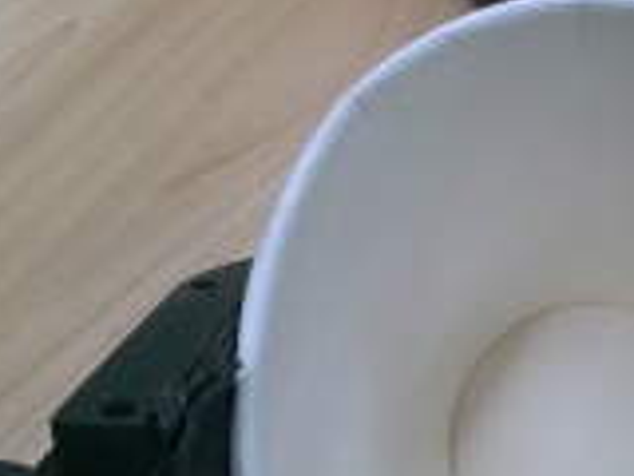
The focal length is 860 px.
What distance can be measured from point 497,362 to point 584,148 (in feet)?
0.130

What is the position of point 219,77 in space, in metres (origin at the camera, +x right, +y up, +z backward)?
(-0.026, 0.046, -0.261)

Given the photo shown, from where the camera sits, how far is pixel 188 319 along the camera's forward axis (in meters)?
0.084

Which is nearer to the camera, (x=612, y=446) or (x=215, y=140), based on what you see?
(x=612, y=446)

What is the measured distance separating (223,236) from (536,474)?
0.453 ft

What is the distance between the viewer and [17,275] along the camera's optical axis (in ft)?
0.764

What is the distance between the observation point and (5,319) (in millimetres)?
228

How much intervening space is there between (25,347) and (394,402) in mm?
147

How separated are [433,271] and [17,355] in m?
0.152

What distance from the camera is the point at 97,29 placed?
269 millimetres

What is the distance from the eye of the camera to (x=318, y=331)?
3.43 inches

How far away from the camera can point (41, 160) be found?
9.80 inches

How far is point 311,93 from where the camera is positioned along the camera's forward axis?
10.19 inches

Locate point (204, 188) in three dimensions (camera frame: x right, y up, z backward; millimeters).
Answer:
(-29, 13, -244)

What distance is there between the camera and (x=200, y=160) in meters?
0.248

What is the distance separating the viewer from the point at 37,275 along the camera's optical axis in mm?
233

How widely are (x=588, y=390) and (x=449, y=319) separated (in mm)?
25

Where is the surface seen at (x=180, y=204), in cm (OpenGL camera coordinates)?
(-3.5, 0.9, -24.2)
